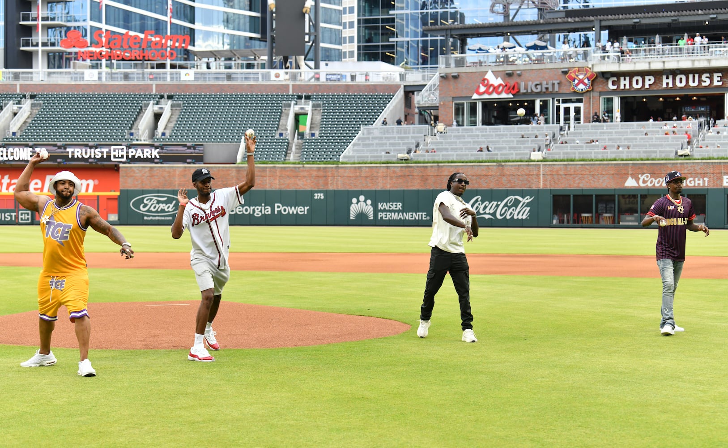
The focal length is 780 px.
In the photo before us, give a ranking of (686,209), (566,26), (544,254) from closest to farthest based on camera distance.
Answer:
(686,209) → (544,254) → (566,26)

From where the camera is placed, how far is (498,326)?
11891 mm

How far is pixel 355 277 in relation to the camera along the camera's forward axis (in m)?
20.1

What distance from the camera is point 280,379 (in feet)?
26.4

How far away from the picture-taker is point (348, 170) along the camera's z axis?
175 feet

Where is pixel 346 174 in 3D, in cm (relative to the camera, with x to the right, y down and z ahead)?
(-119, -341, 5325)

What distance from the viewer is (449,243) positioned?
1052 centimetres

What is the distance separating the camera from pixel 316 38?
230 ft

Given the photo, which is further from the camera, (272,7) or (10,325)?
(272,7)

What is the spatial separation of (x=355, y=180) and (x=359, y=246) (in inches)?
802

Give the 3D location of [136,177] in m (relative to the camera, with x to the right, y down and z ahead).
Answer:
(-16.23, -3.34, 55.62)

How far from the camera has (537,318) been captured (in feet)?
41.6

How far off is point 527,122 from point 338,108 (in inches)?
603

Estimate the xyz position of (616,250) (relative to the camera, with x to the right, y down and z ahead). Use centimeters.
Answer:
(960, 101, 2964)

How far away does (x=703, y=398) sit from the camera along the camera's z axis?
7121mm

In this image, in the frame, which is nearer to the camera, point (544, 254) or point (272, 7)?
point (544, 254)

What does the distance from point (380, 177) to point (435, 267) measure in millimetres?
42175

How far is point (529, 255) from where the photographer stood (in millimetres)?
27500

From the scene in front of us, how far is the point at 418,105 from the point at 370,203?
14850mm

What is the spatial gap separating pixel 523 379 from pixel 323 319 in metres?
5.29

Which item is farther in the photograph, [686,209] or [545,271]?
[545,271]

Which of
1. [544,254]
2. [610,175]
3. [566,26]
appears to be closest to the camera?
[544,254]

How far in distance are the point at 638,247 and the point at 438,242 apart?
2299 cm
